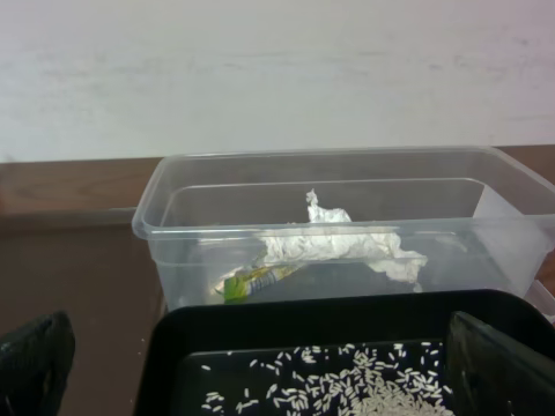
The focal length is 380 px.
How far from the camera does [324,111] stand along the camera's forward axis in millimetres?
591

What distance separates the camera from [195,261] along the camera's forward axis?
266 mm

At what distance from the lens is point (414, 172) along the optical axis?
381 mm

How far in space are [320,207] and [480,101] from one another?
374mm

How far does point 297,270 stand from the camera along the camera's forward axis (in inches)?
10.84

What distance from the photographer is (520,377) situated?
0.08m

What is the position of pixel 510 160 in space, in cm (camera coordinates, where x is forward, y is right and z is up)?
(34.2, 20.5, 4.2)

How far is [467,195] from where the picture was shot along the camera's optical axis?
0.39m

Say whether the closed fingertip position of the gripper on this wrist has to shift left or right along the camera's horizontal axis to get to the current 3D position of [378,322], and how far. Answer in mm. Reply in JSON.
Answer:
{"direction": "right", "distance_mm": 82}

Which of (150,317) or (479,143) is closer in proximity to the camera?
(150,317)

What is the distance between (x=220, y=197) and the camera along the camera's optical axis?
0.38m

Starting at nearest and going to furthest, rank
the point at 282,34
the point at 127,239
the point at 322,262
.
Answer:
the point at 322,262 → the point at 127,239 → the point at 282,34

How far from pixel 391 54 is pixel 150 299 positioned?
471 millimetres

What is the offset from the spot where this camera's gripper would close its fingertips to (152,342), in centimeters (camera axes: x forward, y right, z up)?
(14.8, -7.6, -5.4)

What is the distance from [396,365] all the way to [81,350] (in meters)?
0.24

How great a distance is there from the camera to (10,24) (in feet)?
1.64

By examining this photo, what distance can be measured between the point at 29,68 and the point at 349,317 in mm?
567

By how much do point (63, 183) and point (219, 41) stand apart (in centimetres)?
30.9

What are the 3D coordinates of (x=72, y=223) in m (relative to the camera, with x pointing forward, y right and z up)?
(0.433, -0.246, -0.019)

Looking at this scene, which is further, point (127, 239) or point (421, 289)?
point (127, 239)

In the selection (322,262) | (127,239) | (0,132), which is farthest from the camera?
(0,132)

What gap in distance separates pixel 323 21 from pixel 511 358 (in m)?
0.53

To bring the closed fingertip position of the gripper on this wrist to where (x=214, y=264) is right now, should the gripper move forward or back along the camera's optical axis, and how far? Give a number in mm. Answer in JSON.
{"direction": "forward", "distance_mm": 172}

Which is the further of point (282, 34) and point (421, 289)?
point (282, 34)

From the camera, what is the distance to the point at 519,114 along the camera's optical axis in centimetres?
61.4

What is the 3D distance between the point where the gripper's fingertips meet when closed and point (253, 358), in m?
0.20

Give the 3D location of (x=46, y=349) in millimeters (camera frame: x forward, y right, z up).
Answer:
(76, -49, -30)
